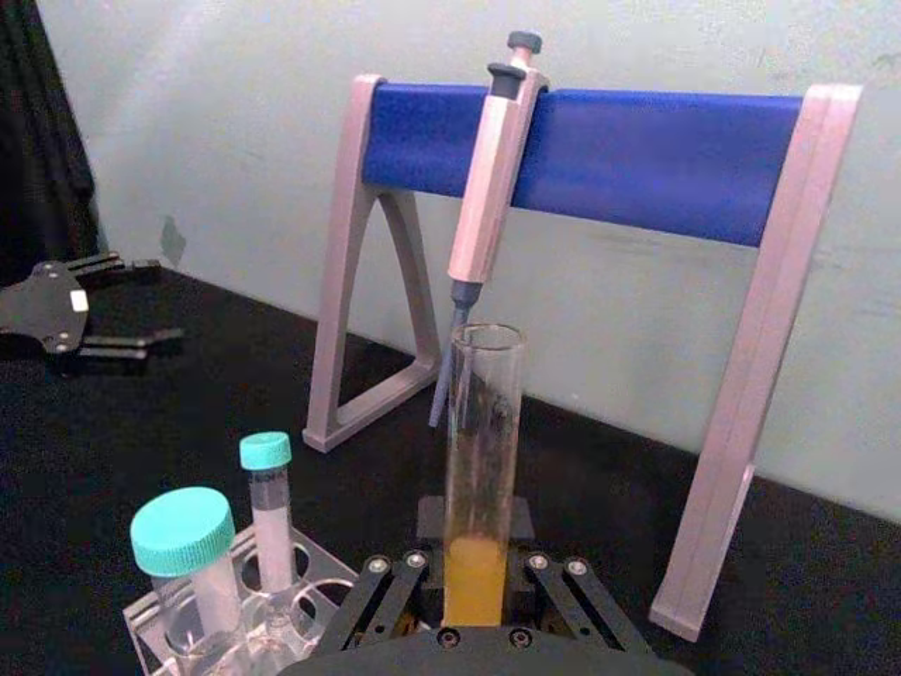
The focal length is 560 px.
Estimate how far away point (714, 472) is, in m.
0.28
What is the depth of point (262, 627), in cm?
22.8
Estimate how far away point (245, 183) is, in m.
0.67
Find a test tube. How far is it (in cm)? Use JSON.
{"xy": [486, 376], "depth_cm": 11.7}
